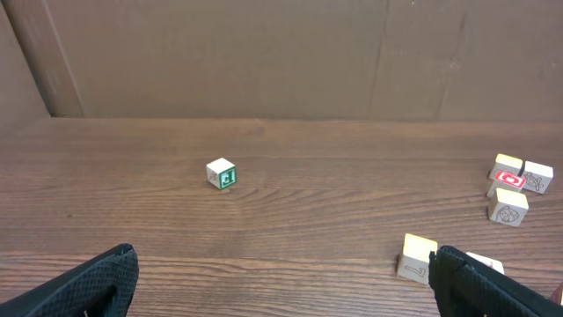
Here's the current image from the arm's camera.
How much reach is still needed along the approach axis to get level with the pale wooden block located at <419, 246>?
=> 140 millimetres
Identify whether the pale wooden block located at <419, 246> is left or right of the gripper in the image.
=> right
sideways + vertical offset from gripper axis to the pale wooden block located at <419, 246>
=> 133 millimetres to the right; 125 millimetres down
